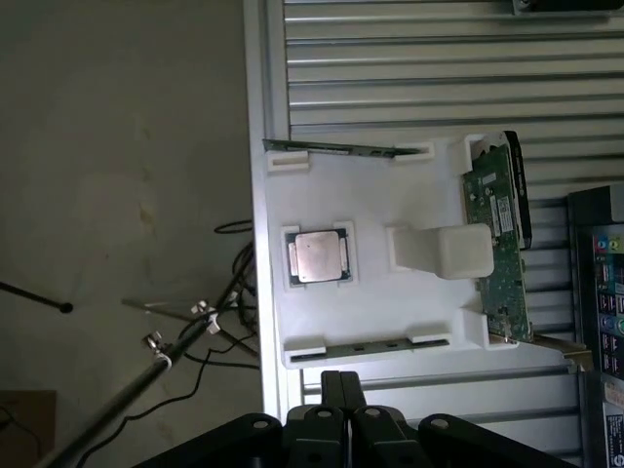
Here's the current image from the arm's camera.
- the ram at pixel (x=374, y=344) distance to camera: 335 mm
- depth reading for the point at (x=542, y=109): 362 mm
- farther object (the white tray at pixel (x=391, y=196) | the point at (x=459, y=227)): the white tray at pixel (x=391, y=196)
